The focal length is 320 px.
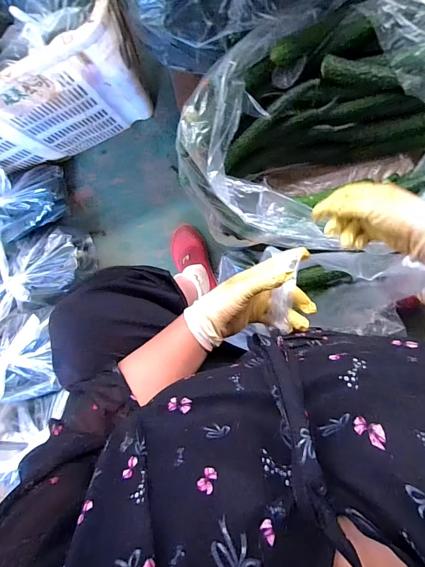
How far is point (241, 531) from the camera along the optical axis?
0.174 m

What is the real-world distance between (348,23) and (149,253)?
639mm

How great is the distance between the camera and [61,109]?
0.681 meters

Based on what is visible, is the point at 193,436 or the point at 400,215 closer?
the point at 193,436

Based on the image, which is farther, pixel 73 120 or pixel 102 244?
pixel 102 244

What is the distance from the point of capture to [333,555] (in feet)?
0.515

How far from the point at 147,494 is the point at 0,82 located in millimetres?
678

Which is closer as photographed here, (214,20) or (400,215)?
(400,215)

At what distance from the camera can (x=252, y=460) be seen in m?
0.201

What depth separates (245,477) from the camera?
0.194m

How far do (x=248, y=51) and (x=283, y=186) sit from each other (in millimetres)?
258

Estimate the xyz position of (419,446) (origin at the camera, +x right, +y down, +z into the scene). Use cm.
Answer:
(10.8, 8.4, 17.5)

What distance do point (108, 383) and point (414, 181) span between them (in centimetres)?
62.4

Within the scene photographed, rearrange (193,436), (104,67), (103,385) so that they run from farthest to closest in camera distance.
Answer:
(104,67) > (103,385) > (193,436)

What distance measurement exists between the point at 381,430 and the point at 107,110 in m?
0.828

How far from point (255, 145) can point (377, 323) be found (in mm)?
458

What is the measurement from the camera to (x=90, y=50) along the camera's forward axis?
555mm

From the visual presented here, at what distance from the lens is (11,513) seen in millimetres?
247

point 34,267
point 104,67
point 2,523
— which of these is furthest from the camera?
point 34,267

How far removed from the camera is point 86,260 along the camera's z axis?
844mm

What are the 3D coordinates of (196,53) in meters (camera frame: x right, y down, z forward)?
(-0.030, -0.437, 0.576)

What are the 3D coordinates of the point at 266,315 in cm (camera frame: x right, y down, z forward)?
(6.9, 4.0, 41.8)

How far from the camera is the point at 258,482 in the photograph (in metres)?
0.192
